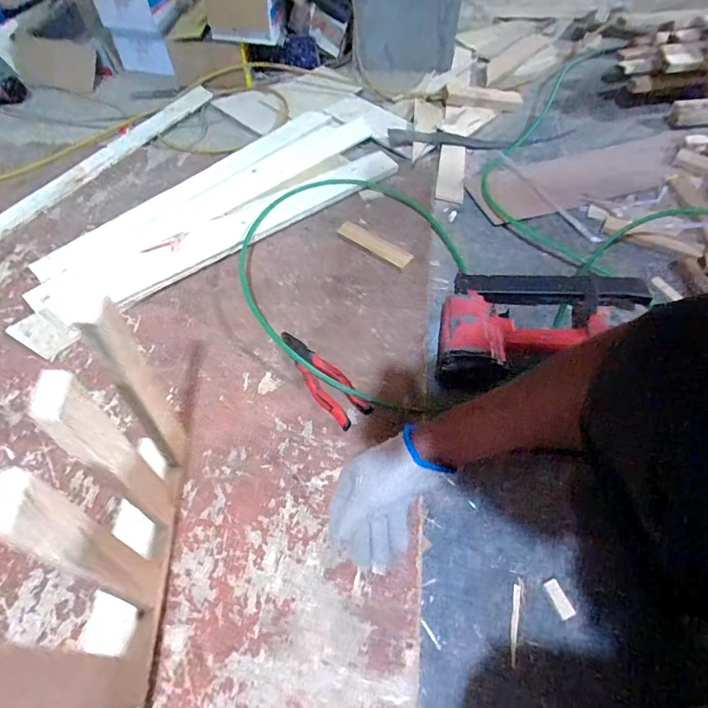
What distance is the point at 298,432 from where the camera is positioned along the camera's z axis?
620 millimetres

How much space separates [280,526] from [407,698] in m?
0.23

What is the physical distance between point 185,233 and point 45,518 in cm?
62.7

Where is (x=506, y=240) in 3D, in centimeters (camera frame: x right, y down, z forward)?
(29.4, -21.8, 83.9)

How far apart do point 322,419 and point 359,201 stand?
48.5cm

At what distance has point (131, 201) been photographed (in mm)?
943

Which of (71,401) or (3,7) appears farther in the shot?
(3,7)

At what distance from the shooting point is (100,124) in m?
1.18

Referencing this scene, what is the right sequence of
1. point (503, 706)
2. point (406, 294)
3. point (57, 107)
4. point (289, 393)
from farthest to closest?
point (57, 107)
point (406, 294)
point (289, 393)
point (503, 706)

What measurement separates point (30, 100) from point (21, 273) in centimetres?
80.3

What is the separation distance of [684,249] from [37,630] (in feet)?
3.67

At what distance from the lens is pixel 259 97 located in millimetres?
1162

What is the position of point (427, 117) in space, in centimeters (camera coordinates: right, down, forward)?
(17.0, -54.8, 101.1)

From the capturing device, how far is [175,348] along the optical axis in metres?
0.71

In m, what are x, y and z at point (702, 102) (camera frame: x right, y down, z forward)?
(0.754, -0.544, 0.944)

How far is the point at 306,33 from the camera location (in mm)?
1243

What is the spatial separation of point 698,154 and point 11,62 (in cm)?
184.4

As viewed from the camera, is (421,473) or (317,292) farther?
(317,292)

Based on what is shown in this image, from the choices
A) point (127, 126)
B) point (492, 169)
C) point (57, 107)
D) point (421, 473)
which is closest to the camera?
point (421, 473)

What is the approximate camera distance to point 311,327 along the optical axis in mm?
713

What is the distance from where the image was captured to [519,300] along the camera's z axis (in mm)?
732

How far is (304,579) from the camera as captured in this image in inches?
20.36
